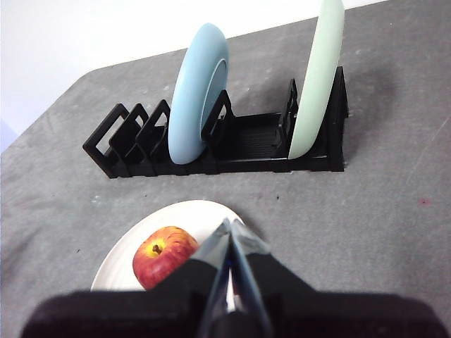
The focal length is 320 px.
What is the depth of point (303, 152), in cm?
37.2
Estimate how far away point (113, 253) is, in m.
0.40
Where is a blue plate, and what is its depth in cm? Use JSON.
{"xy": [196, 91], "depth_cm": 36.8}
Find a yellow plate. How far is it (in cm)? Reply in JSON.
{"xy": [125, 251], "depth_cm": 40.7}
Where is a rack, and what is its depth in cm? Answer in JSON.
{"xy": [233, 144], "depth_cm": 50.6}
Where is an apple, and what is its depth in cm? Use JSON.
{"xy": [163, 255], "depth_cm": 31.4}
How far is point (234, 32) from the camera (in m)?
0.82
